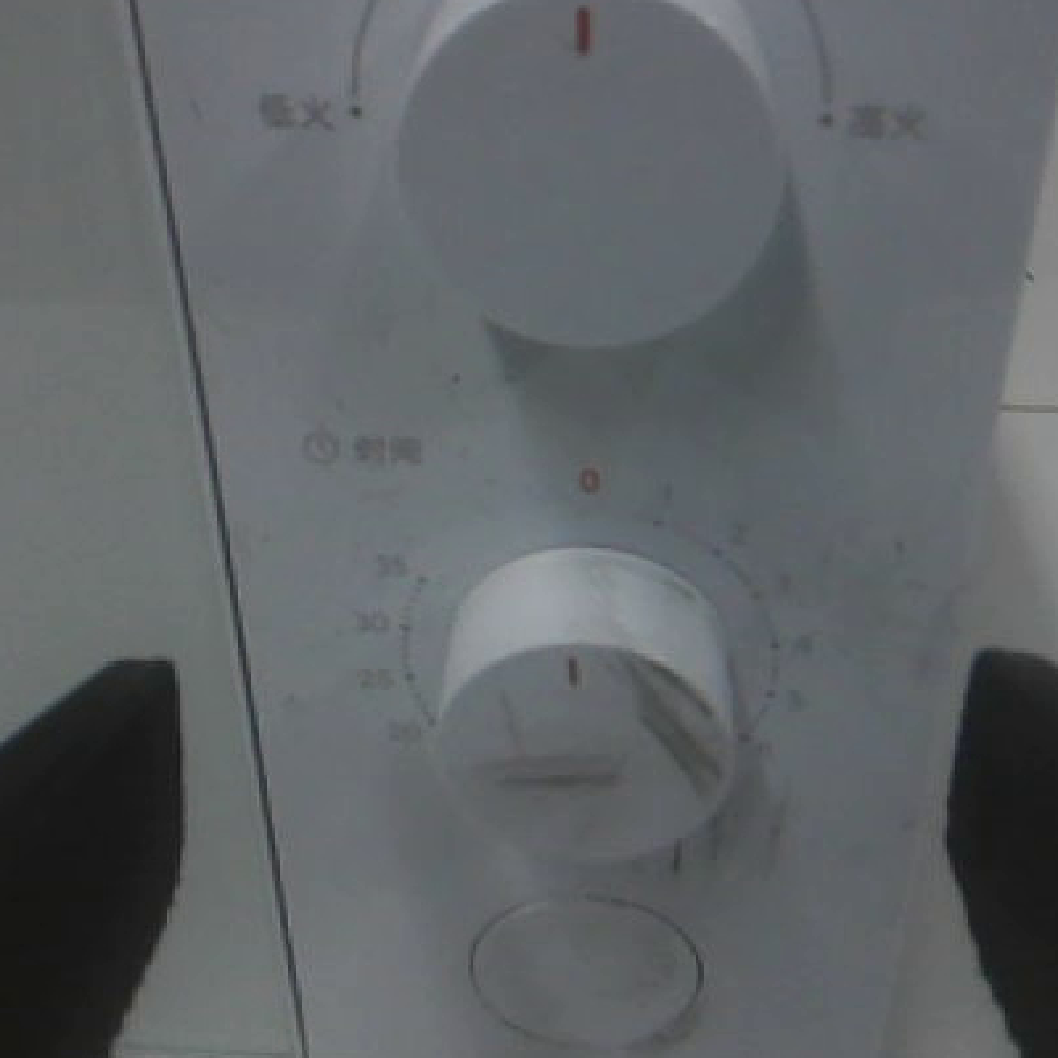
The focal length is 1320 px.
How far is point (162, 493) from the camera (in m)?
0.16
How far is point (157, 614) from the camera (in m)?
0.17
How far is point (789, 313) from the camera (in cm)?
14.6
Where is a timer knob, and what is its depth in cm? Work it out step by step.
Pixel: (583, 736)
Edge pixels: (585, 548), (585, 860)
Apparent size = 860 − 548 = 312 px
Physical size ≈ 4.0 cm
Distance = focal length × physical size ÷ apparent size = 1320 × 4.0 ÷ 312 = 16.9 cm
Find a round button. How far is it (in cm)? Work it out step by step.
Pixel: (588, 141)
Edge pixels: (401, 174), (767, 101)
Apparent size = √((767 − 401)² + (174 − 101)²) = 373 px
Physical size ≈ 3.4 cm
Distance = focal length × physical size ÷ apparent size = 1320 × 3.4 ÷ 373 = 12.0 cm
